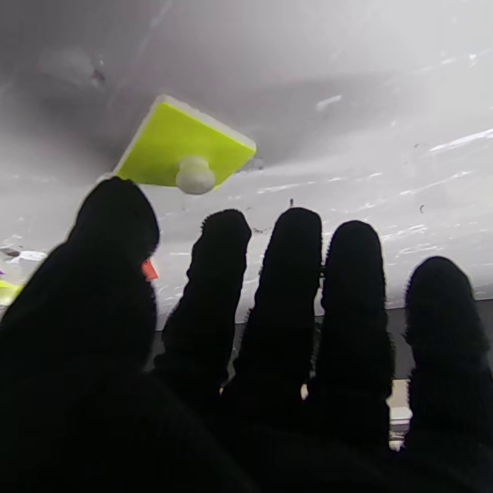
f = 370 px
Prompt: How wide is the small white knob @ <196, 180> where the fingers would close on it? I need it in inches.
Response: 0.5 in.

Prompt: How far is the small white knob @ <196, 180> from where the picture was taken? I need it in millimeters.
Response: 128 mm.

